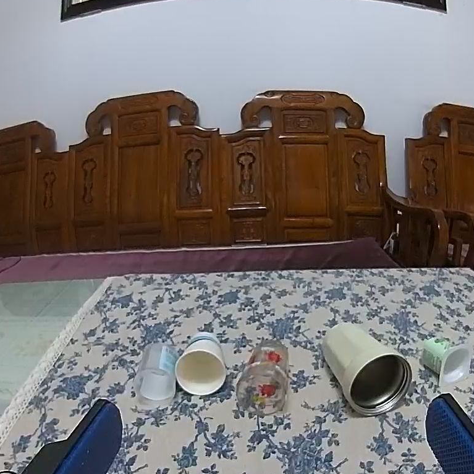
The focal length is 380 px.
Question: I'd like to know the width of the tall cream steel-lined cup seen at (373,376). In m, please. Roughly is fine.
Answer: My estimate is 0.08 m.

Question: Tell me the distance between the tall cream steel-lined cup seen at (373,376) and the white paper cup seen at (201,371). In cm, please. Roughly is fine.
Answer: Estimated: 24 cm.

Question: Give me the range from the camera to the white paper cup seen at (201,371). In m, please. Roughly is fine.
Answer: Looks like 0.51 m.

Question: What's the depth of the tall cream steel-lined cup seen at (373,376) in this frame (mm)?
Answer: Depth: 512 mm.

